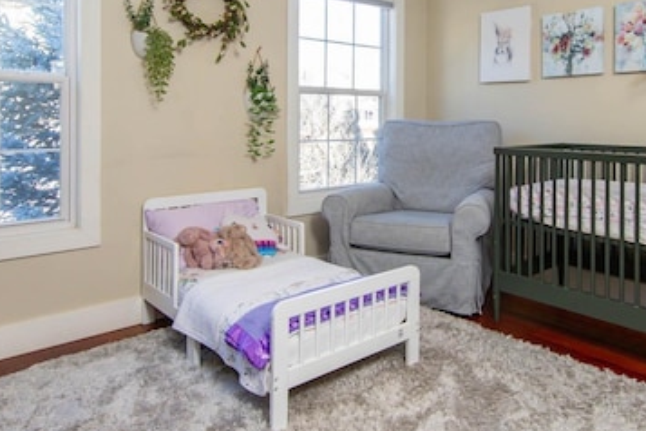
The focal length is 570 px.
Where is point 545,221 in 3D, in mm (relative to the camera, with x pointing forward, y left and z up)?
(2580, -1063, -31)

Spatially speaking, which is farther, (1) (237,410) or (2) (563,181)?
(2) (563,181)

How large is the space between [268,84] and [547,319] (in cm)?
206

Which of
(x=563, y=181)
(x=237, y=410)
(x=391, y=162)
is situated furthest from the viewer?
(x=391, y=162)

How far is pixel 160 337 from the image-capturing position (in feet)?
9.24

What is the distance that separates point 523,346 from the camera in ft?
8.11

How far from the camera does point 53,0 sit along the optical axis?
281 centimetres

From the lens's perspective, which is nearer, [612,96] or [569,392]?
[569,392]

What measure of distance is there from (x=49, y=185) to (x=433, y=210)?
2.05m

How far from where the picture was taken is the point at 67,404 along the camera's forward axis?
220 cm

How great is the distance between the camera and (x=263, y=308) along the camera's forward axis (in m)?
2.07

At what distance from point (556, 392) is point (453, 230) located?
3.53 feet

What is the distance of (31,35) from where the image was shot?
2.77 m

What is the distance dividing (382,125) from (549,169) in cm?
149

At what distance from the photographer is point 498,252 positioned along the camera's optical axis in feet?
9.31

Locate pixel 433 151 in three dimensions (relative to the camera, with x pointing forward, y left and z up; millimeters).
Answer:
(3550, -714, 409)

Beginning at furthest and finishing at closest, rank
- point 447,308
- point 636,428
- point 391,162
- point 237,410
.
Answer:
point 391,162, point 447,308, point 237,410, point 636,428

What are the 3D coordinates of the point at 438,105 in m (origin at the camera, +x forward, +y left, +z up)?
(4.17, -0.88, 0.82)

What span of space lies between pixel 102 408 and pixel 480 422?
4.35 feet

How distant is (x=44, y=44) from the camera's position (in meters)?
2.81

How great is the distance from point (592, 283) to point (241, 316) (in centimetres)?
151

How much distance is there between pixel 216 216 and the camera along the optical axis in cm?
317

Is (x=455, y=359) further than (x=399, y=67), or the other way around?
(x=399, y=67)
